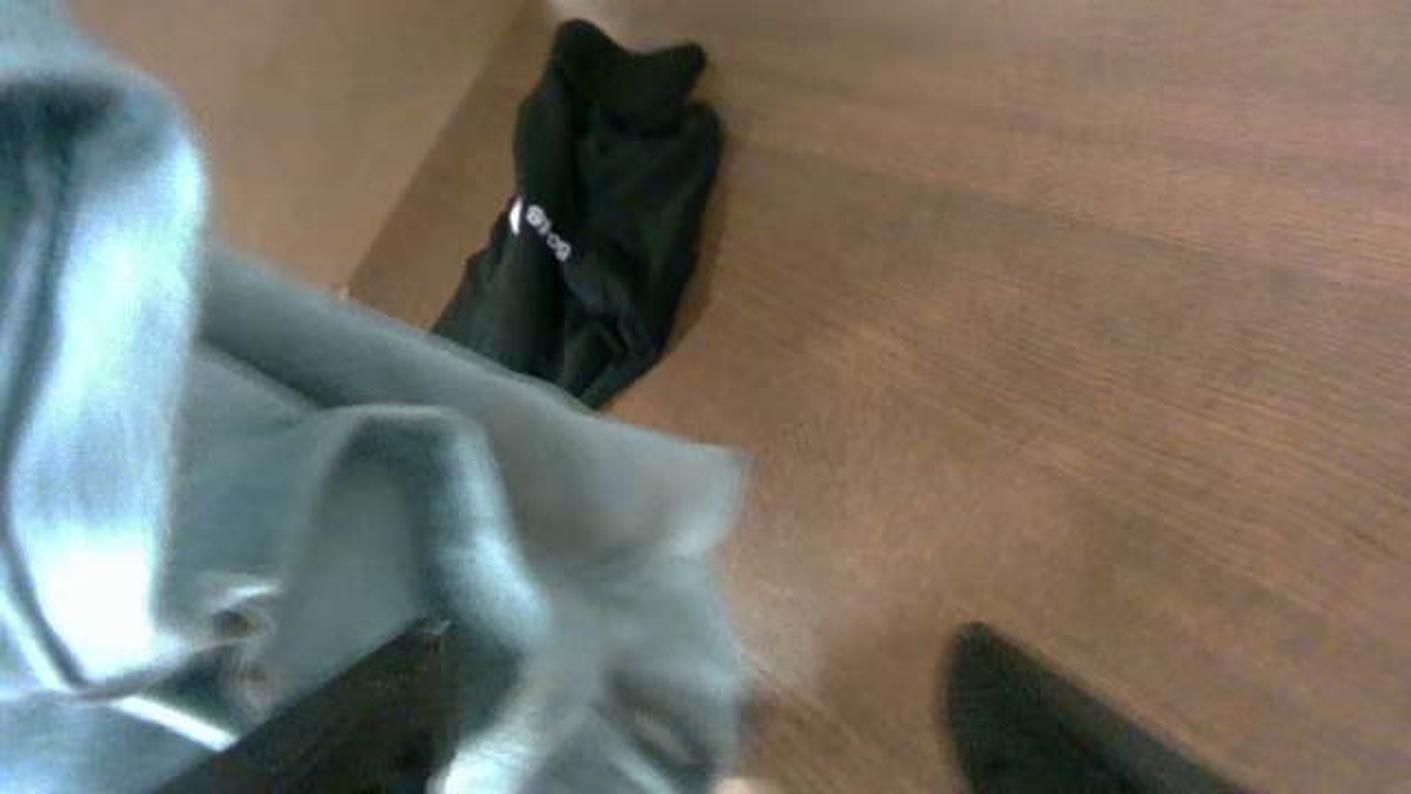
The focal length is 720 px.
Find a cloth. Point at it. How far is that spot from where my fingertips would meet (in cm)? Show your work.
Where the fingertips would meet: pixel (697, 658), depth ≈ 9.5 cm
Cloth: pixel (561, 309), depth ≈ 46.0 cm
Forward = object depth - fingertip depth = 46.0 - 9.5 = 36.5 cm
Right of the fingertips ≈ -8.8 cm
Down from the fingertips ≈ -9.0 cm
Total distance = √(forward² + right² + down²) = √(36.5² + (-8.8)² + (-9.0)²) = 38.6 cm
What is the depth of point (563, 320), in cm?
45.9
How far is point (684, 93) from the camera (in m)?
0.519
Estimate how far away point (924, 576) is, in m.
0.293
